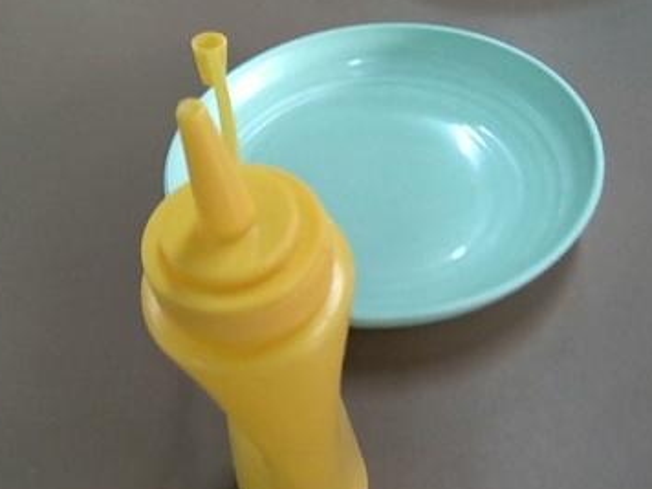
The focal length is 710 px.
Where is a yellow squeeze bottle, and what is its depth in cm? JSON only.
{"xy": [248, 292], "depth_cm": 14.0}
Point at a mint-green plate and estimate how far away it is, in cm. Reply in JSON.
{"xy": [442, 145], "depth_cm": 35.2}
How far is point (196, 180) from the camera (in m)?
0.135
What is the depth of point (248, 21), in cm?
45.2
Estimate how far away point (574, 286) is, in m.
0.299
